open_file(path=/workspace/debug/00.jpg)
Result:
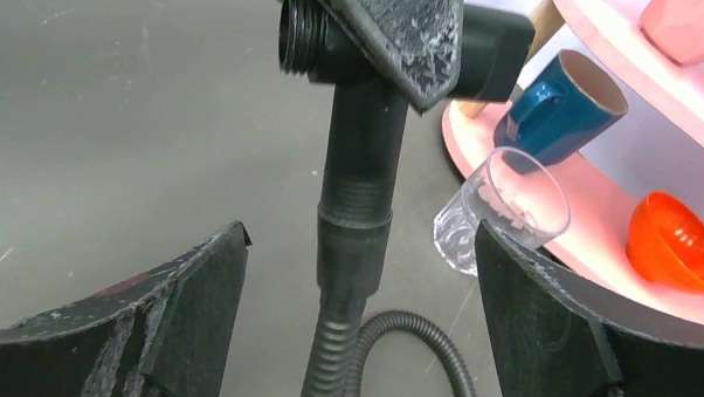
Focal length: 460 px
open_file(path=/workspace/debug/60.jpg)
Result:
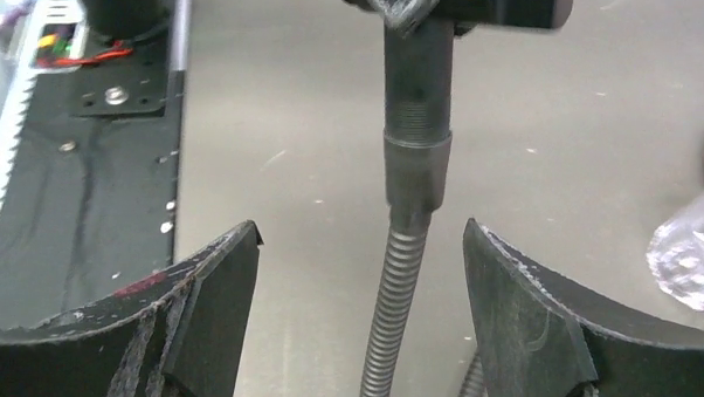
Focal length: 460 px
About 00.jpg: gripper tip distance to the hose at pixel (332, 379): 4.6 cm
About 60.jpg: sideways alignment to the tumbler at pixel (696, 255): 22.2 cm to the right
